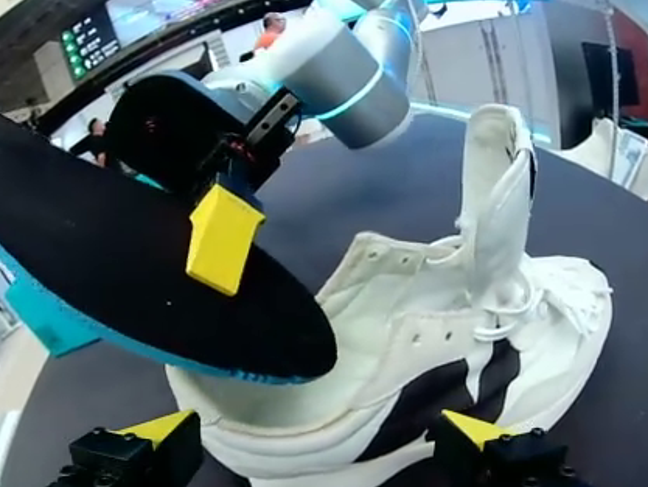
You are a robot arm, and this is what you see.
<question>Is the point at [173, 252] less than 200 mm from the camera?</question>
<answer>Yep.</answer>
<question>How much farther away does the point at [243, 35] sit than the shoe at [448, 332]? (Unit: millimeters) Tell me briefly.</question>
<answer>Looks like 5845 mm.</answer>
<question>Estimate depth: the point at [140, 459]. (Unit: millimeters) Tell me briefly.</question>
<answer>Approximately 55 mm.</answer>
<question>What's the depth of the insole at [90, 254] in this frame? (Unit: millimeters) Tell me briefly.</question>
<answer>Approximately 80 mm.</answer>
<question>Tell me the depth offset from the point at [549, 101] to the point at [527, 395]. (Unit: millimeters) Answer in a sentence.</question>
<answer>Depth difference is -1360 mm.</answer>
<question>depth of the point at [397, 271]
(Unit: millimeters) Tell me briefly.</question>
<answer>171 mm or so.</answer>
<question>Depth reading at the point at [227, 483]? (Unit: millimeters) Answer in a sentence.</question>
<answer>The camera is 175 mm from the point at [227, 483].</answer>
